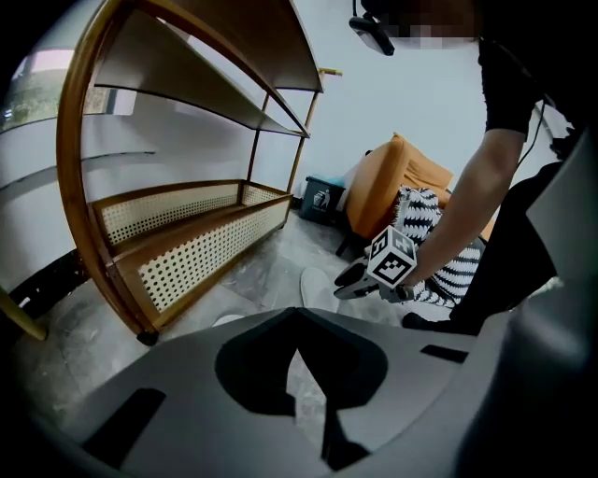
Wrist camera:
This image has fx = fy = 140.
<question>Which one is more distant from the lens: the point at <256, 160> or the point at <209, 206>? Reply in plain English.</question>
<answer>As for the point at <256, 160> and the point at <209, 206>, the farther away is the point at <256, 160>.</answer>
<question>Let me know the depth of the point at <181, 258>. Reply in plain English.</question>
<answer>The point at <181, 258> sits 7.5 in from the camera.</answer>
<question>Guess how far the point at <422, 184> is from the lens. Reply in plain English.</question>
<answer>From the viewpoint of this photo, the point at <422, 184> is 28.4 in away.</answer>
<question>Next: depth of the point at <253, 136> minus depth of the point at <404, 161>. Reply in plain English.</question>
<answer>Measured from the camera, the point at <253, 136> sits behind the point at <404, 161> by 11.6 in.</answer>
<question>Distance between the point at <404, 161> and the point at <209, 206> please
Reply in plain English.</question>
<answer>The distance from the point at <404, 161> to the point at <209, 206> is 30.9 in.</answer>
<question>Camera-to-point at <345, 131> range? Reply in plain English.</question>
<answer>The camera is separated from the point at <345, 131> by 35.0 in.</answer>
